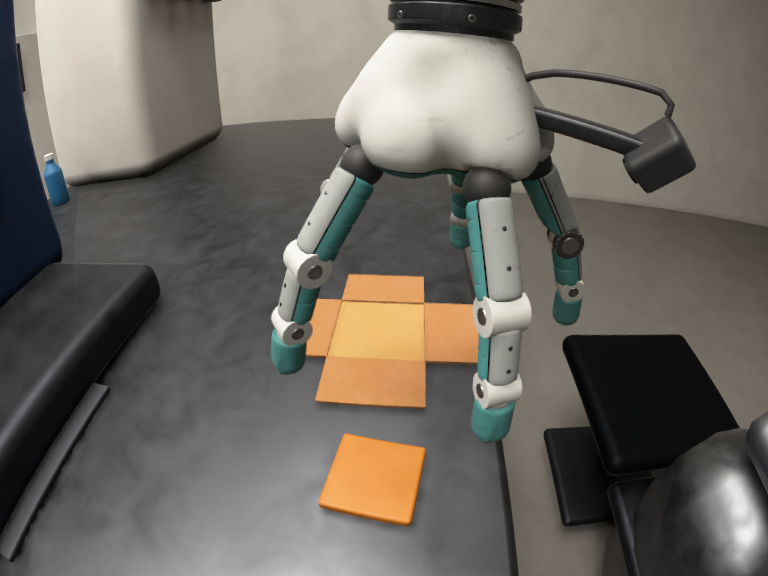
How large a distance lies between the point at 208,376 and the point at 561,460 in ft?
3.593

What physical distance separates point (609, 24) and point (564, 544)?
3.566 meters

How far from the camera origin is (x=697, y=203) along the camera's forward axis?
3152mm

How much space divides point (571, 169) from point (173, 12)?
10.696 feet

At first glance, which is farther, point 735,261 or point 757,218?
point 757,218

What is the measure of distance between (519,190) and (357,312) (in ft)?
10.678

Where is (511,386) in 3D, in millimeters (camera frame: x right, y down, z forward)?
(53, 41, 155)

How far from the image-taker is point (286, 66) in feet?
9.402

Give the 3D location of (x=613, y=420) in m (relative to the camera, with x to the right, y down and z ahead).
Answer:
(0.506, 0.292, 0.738)

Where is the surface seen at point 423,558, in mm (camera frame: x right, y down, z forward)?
(27, 187, 229)

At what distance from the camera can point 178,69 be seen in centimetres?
101.1

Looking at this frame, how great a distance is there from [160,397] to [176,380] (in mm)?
27

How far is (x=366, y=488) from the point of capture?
0.269 m

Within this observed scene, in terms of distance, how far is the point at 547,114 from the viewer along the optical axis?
0.138 meters

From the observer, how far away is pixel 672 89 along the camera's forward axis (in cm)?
260.0

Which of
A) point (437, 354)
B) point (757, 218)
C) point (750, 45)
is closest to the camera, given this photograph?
point (437, 354)

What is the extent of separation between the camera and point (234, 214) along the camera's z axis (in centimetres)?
73.5

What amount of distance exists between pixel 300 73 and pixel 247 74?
47.7 centimetres

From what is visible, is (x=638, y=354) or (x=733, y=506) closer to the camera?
(x=733, y=506)

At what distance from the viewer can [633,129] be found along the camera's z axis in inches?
113.26

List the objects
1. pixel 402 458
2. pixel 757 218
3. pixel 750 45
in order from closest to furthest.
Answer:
1. pixel 402 458
2. pixel 750 45
3. pixel 757 218

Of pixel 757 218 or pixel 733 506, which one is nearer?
pixel 733 506

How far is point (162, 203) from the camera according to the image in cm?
81.8
